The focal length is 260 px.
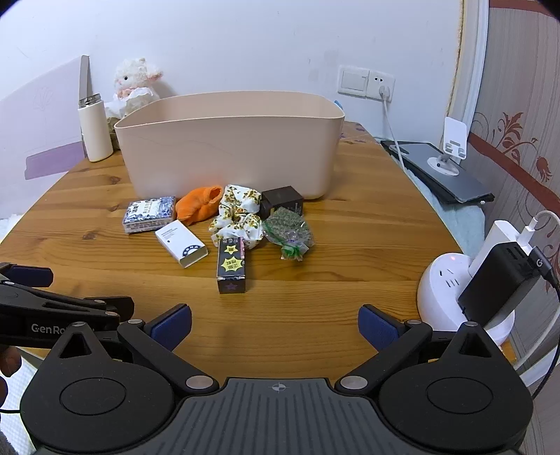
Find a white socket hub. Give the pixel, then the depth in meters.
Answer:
[451,291], 0.198 meters

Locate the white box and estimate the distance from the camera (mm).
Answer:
(180, 243), 259 mm

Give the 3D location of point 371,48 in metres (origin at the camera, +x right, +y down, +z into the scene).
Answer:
(0.266, -0.565, 0.552)

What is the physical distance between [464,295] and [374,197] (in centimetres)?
22.5

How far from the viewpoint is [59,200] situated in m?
0.350

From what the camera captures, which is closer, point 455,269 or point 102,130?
point 455,269

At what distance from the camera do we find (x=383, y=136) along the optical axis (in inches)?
29.19

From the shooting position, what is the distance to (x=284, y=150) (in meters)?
0.282

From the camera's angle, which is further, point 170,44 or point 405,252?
point 170,44

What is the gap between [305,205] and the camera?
0.340m

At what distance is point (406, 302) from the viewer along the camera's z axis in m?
0.228

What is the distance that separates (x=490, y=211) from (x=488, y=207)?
0.051ft

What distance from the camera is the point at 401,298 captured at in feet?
0.761

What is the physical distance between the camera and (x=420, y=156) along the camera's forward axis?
24.66 inches

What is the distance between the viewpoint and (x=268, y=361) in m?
0.184

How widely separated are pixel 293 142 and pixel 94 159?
48.2cm

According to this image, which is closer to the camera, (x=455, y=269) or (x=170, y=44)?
(x=455, y=269)

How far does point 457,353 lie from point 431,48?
0.887 m

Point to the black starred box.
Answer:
[231, 264]

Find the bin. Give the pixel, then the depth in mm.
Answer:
[228, 154], 279 mm

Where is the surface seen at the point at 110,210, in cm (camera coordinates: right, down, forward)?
(-24.8, -5.3, 32.6)
